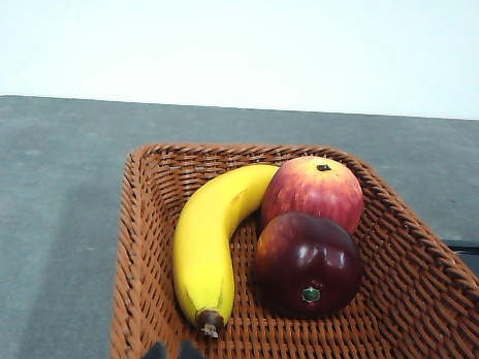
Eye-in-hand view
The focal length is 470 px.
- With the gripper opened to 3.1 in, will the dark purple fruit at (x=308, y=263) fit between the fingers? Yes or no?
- yes
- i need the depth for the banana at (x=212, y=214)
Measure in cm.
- 32.8 cm
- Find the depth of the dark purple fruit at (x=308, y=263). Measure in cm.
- 27.2 cm
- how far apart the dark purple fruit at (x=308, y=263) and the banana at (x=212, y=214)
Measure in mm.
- 82 mm
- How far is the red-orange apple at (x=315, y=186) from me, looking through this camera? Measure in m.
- 0.320 m
